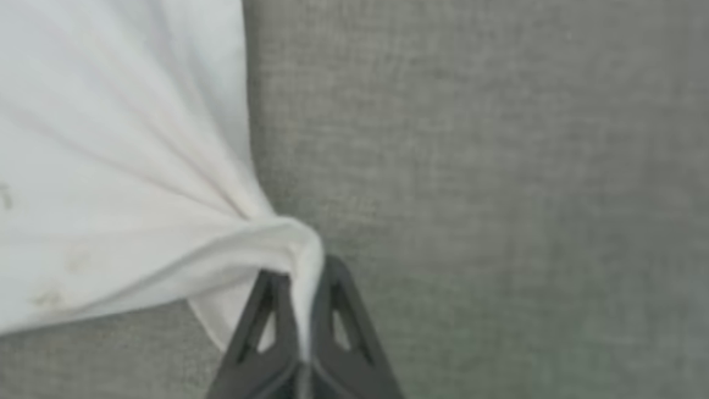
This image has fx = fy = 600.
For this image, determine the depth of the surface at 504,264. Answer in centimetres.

13.7 centimetres.

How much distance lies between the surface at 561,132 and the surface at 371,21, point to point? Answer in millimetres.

51 millimetres.

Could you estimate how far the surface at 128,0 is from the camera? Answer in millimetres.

135 millimetres.

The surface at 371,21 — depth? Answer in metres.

0.145 metres.

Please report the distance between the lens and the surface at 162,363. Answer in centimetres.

13.5 centimetres.

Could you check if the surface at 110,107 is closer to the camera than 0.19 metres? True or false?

True.

